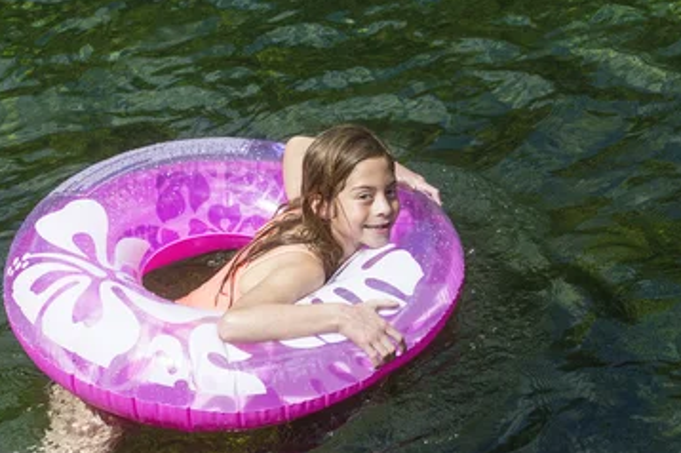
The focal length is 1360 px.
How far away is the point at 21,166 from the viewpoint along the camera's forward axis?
6.74 meters

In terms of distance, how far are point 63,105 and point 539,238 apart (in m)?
2.74

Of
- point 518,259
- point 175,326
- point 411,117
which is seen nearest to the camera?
point 175,326

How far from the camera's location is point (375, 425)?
16.4ft

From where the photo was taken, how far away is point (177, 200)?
5.88 meters

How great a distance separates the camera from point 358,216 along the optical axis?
5.20 metres

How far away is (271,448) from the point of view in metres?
4.98

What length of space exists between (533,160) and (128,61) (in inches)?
95.0

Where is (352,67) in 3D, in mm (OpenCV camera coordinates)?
(66, -847, 7256)

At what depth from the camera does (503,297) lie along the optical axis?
5571mm

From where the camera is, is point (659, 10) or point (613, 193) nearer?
point (613, 193)

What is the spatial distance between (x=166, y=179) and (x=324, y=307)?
1.32 m

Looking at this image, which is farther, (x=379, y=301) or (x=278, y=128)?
(x=278, y=128)

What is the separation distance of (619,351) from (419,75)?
7.94 feet

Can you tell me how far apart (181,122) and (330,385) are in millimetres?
2571

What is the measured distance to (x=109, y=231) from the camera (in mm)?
5554

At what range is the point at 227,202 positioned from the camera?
5.93m

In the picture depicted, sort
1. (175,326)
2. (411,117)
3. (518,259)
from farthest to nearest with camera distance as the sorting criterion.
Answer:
(411,117) > (518,259) > (175,326)

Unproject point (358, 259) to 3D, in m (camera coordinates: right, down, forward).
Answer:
(0.07, 0.13, 5.22)

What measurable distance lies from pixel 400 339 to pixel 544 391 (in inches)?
24.2

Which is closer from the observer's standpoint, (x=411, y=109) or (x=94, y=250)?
(x=94, y=250)

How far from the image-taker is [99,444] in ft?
16.5

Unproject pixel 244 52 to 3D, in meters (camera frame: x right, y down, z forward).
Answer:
(-0.53, -0.95, 7.47)
